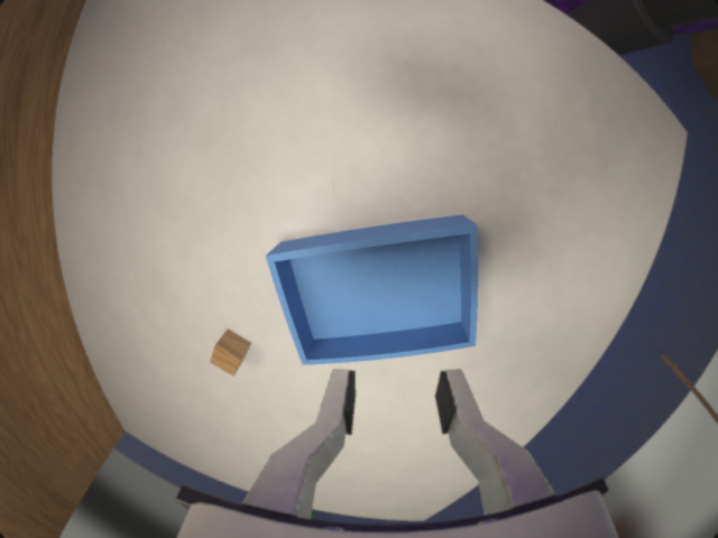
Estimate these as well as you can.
For alignment with the block, is a rightward move of the end effector required? Answer: No.
lateral/vertical alignment correction for the surface at (369,146)
Report lengths in m. Answer: 0.016 metres to the left / 0.099 metres up.
From the wrist camera's point of view, how high or low is the surface at (278,155) relative to the gripper's aim? Report lengths in m. Answer: 0.095 metres up.
What move in the plane normal to the approach direction makes the tool tip face the surface at (205,31) head-on? Report lengths in m. Answer: 0.163 metres to the left / 0.227 metres up.
What forward advance puts the fingertips level with the block? Report lengths in m. Answer: 0.110 metres.
Is the surface at (278,155) leftward or rightward of the gripper? Answer: Left.
Camera-to-tray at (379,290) range? Report lengths in m. Answer: 0.240 metres.
Exercise: find the lateral displacement from the fingertips to the tray. Report lengths in m. Answer: 0.006 metres to the left.
